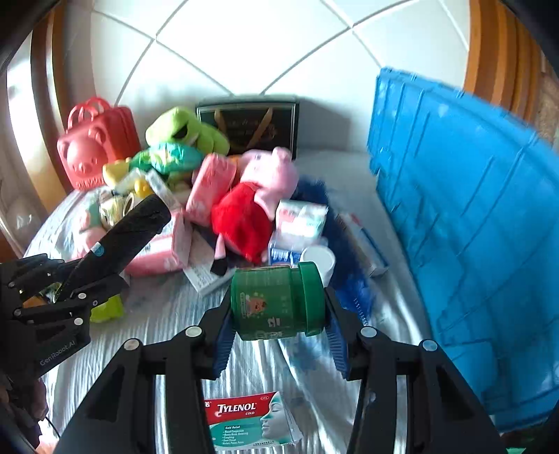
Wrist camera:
1. Which side border of the image, left or right, has more space between it and the blue crate seen at (451, 160)?
Left
2. Which way should the camera pan to bring the blue crate seen at (451, 160) to the centre of the view, right or left?
Right
3. In a depth map from this camera where larger values mean farther, would the pink pig plush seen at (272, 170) have a smaller value than the green jar?
No
